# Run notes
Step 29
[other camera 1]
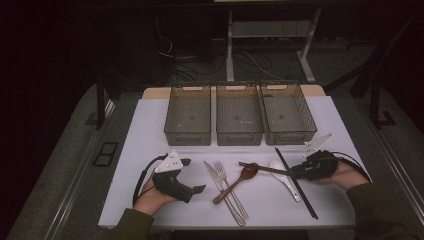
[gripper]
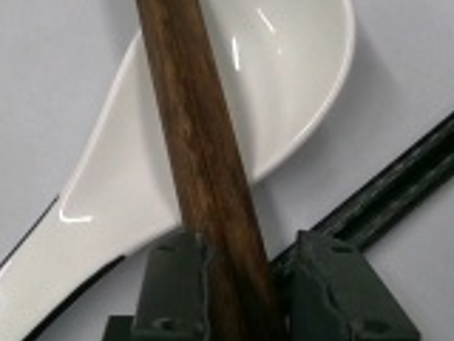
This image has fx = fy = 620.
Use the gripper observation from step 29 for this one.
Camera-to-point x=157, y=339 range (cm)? 6.6cm.
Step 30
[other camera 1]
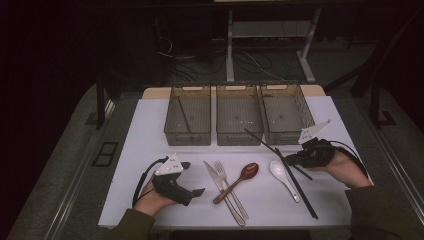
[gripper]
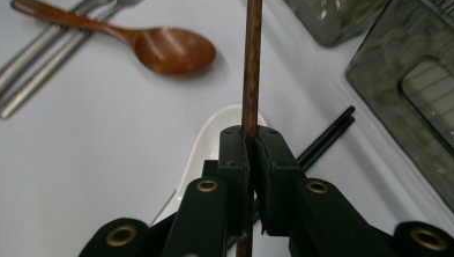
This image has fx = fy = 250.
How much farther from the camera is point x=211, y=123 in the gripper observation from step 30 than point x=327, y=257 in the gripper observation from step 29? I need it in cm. 7.3cm.
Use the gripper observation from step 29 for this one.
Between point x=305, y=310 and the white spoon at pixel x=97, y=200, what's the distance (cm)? 5.1cm.
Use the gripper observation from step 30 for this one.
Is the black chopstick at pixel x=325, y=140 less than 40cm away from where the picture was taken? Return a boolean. True
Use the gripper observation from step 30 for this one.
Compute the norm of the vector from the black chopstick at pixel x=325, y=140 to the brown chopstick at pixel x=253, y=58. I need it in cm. 9.2cm.
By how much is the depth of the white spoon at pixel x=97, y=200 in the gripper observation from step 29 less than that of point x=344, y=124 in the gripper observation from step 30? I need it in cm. 5.1cm.
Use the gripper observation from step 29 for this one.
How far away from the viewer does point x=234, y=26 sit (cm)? 11.7cm.
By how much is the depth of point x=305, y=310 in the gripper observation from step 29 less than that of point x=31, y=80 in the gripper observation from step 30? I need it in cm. 11.4cm.
